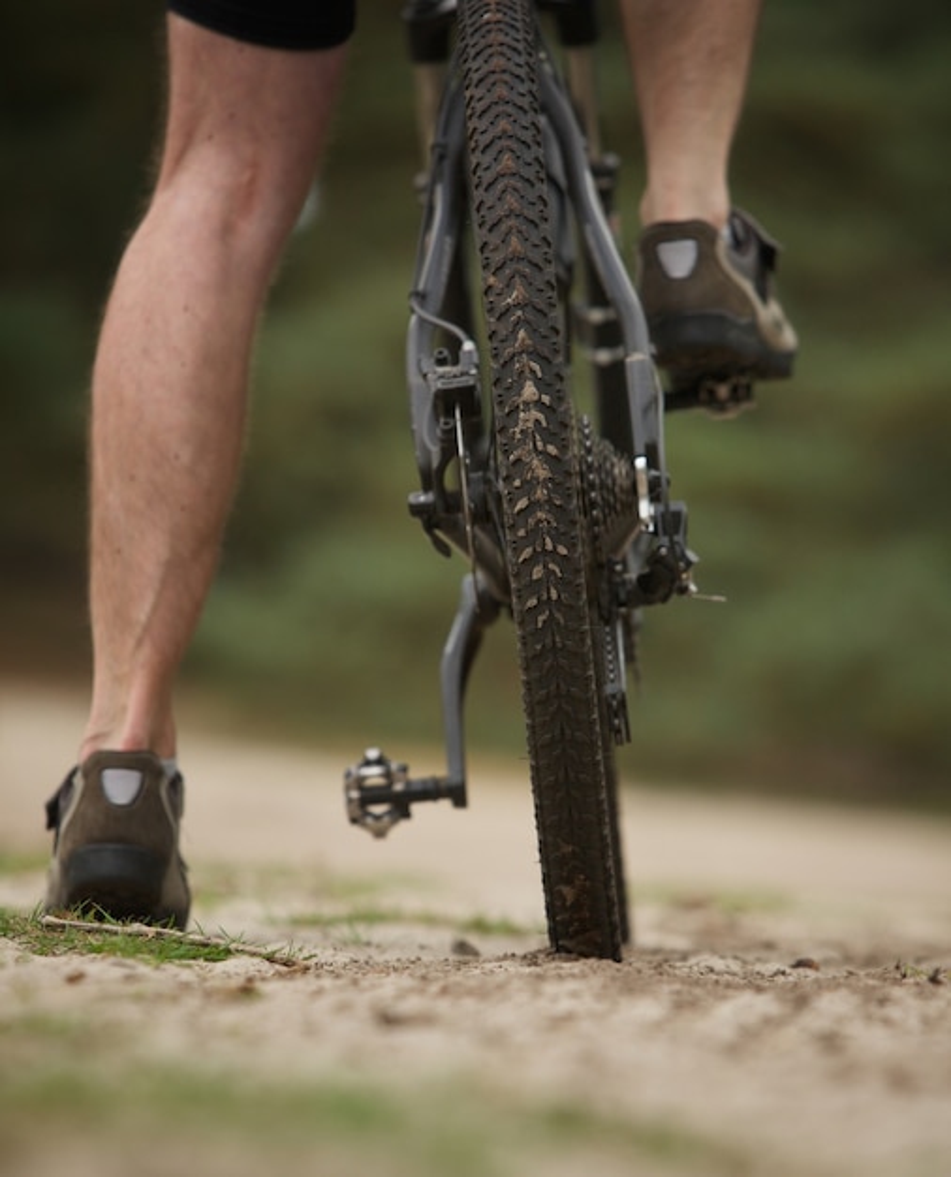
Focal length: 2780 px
More than 0.6ft wide: is that true of the hiking shoe seen at 713,299?
A) No
B) Yes
Answer:
A) No
depth from camera for the hiking shoe seen at 713,299
A) 3.5ft
B) 13.7ft
C) 6.9ft
D) 27.0ft
Answer:
C) 6.9ft
In this picture, how far from the camera is the bicycle chain seen at 600,517?
A) 24.2ft
B) 12.4ft
C) 6.3ft
Answer:
C) 6.3ft
